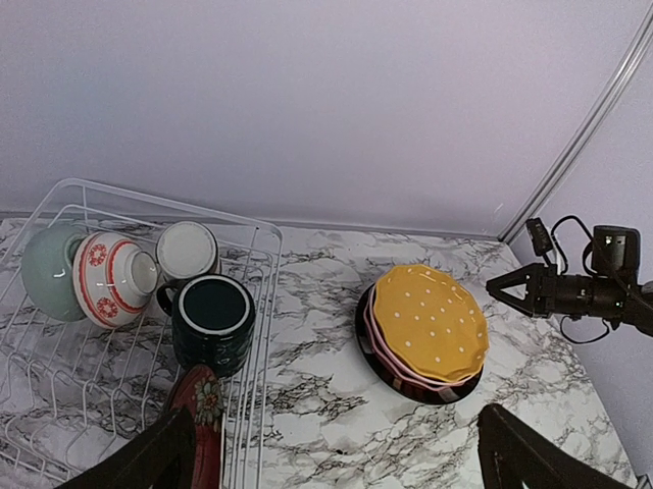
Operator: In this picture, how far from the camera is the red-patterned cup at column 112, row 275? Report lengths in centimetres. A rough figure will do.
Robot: Looks like 31 centimetres.
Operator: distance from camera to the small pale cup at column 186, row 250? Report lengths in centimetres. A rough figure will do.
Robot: I'd estimate 34 centimetres.
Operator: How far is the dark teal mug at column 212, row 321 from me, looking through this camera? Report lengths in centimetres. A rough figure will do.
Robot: I'd say 30 centimetres.
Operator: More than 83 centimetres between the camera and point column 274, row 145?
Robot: nope
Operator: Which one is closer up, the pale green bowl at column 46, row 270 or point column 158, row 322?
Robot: The pale green bowl at column 46, row 270 is the nearer one.
